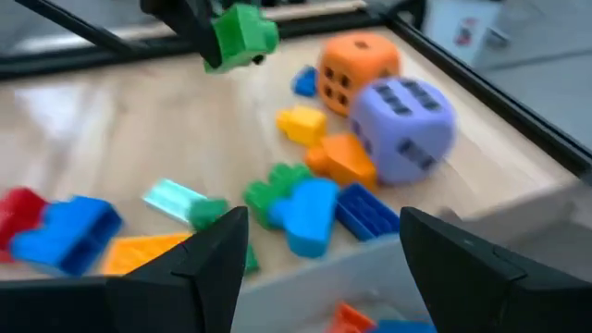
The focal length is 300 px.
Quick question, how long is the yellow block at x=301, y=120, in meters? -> 0.060 m
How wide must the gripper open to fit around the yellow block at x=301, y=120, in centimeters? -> 4.2 cm
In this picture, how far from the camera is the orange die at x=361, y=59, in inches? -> 13.4 in
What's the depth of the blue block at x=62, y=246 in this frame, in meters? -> 0.236 m
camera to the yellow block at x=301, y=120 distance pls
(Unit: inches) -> 13.5 in
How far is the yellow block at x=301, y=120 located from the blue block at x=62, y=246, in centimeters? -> 24.8 cm
